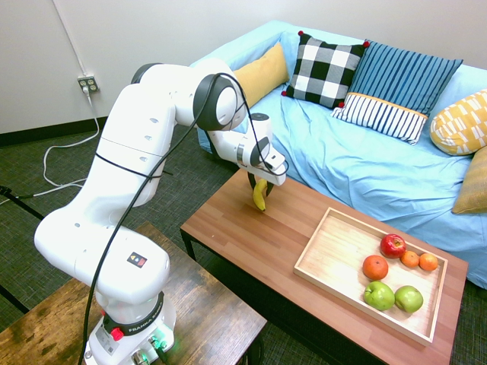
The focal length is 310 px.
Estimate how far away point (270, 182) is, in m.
1.139
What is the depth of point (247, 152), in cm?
93.7
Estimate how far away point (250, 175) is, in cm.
119.5
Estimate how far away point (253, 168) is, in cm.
114.3
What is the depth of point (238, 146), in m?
0.947
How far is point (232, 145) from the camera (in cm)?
95.4
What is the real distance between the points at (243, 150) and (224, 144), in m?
0.066
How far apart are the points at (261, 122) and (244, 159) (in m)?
0.127
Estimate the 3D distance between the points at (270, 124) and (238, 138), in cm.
11.9
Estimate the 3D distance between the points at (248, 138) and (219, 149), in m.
0.097
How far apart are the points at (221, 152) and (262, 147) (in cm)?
13.0
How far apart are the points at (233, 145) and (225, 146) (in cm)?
2.5
